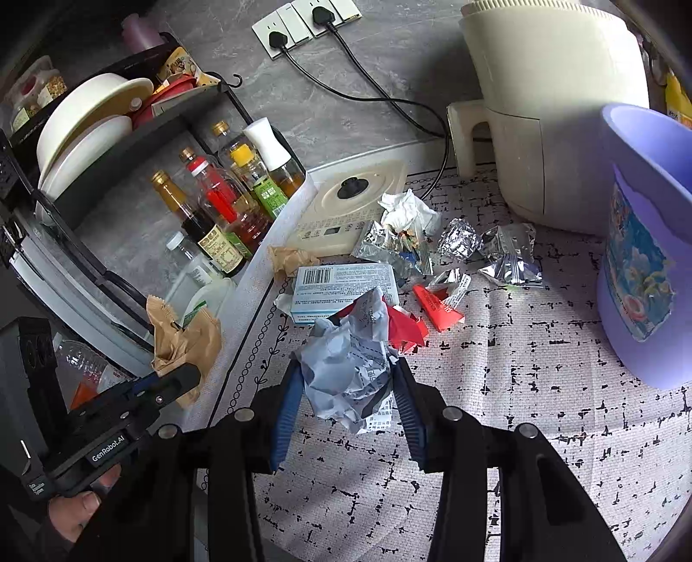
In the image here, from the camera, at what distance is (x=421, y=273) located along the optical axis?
259 mm

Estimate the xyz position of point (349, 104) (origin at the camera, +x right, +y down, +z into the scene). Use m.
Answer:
(0.006, -0.335, 0.378)

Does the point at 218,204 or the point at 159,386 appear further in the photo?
the point at 218,204

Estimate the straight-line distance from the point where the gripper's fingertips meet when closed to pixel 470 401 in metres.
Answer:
0.117

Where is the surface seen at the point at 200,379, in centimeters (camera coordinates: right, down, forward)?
(-11.0, 6.3, 17.3)

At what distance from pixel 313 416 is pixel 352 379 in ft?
0.484

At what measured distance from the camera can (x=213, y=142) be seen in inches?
19.01

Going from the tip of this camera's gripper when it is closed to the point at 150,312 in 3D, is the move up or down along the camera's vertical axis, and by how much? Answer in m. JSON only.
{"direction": "up", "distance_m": 0.024}

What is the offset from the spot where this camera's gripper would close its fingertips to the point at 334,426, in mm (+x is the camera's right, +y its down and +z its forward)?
(-12, 81, 90)

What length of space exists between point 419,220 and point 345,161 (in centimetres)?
27.0

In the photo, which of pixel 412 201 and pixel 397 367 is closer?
pixel 397 367

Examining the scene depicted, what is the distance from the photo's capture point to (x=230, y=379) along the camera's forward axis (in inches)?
12.34

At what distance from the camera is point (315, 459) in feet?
0.672

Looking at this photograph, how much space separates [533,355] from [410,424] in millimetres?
162

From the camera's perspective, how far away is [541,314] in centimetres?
19.2

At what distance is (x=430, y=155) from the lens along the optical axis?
40.1 centimetres

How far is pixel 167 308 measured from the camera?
0.537ft

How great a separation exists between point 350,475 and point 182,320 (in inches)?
16.02

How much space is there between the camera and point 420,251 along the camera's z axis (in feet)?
0.893

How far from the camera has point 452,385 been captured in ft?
0.643

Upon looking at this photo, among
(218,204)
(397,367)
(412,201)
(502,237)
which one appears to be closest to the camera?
(397,367)

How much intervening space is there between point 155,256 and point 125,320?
0.144 metres

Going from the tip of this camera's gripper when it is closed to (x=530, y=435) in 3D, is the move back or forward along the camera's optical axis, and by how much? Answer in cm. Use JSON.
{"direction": "back", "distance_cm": 7.0}

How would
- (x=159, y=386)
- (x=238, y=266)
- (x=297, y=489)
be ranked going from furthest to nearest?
(x=238, y=266) → (x=297, y=489) → (x=159, y=386)

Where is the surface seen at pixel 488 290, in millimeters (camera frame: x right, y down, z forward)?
(140, -6, 235)

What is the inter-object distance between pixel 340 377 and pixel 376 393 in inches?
0.74

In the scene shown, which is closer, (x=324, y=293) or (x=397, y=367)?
(x=397, y=367)
